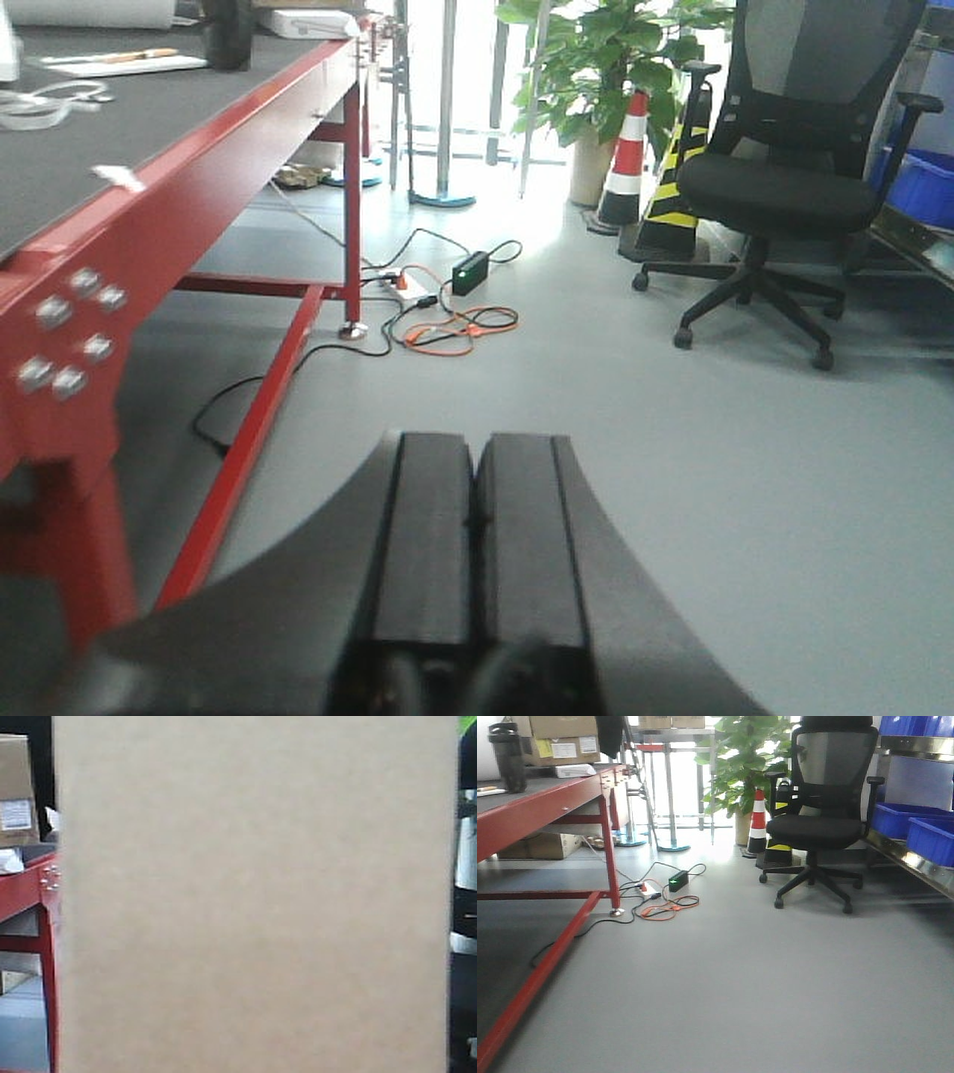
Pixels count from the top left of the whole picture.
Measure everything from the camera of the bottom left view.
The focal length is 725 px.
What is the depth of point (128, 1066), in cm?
8.3
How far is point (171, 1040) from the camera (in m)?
0.083
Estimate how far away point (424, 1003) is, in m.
0.083
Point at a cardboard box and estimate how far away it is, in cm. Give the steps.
Location: (250, 950)
Edge pixels: (63, 1008), (445, 1008)
Size in pixels = 445 - 63 = 382 px
Physical size ~ 4.4 cm
Depth = focal length * physical size / size in pixels = 725 * 4.4 / 382 = 8.4 cm
